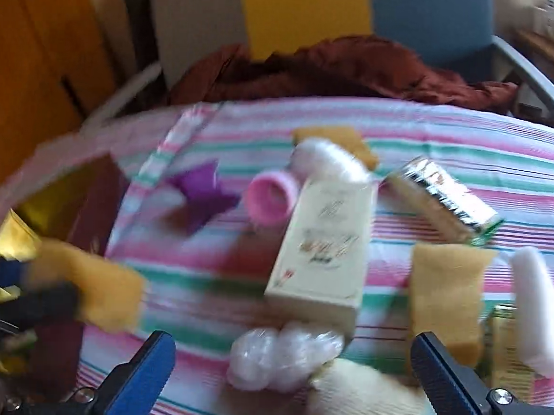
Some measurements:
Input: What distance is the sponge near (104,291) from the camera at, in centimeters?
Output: Around 10.7 cm
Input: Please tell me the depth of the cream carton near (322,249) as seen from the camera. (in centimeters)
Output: Around 17.1 cm
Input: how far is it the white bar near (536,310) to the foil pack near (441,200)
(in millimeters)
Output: Around 137 mm
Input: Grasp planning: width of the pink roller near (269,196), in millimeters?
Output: Around 37 mm
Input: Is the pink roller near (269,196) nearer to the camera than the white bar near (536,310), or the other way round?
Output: The white bar
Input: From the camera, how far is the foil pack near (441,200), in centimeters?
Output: Around 21.8 cm
